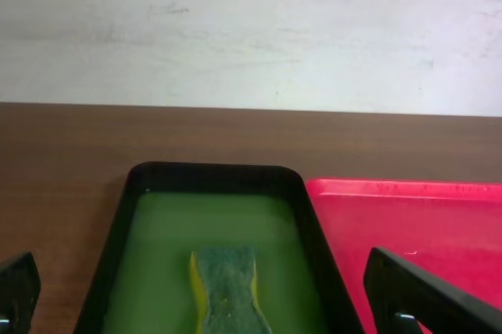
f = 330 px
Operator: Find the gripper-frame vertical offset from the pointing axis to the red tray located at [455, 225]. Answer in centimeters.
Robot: 16 cm down
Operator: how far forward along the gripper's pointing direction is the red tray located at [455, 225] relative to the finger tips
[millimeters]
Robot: Around 219 mm
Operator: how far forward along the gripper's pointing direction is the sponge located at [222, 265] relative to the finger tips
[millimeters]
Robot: Around 129 mm
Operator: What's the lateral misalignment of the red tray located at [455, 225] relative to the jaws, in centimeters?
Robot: 28 cm right
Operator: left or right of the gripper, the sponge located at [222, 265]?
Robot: Right
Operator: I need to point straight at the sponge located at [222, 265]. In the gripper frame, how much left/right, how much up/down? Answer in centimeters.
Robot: 1 cm right, 13 cm down
